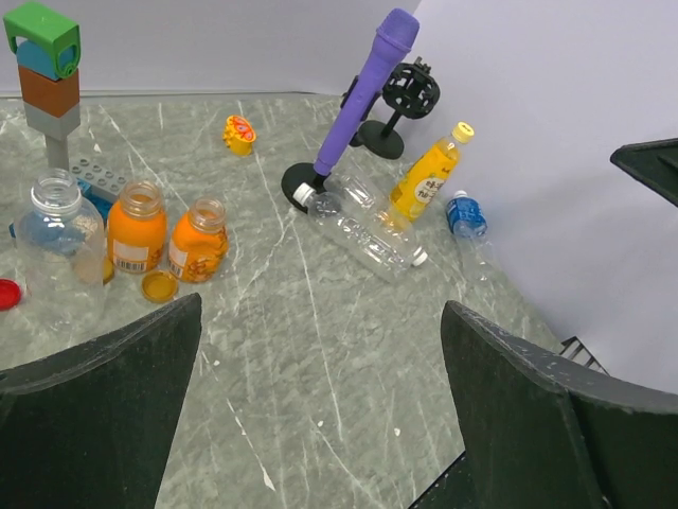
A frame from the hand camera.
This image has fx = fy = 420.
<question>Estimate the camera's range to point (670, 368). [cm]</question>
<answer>roughly 69.0 centimetres</answer>
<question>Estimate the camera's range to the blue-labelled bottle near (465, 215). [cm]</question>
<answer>roughly 80.4 centimetres</answer>
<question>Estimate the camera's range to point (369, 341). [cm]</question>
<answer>roughly 59.3 centimetres</answer>
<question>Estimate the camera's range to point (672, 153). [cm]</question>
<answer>roughly 34.3 centimetres</answer>
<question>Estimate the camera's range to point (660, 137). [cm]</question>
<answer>roughly 61.7 centimetres</answer>
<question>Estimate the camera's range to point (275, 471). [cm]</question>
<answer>roughly 44.4 centimetres</answer>
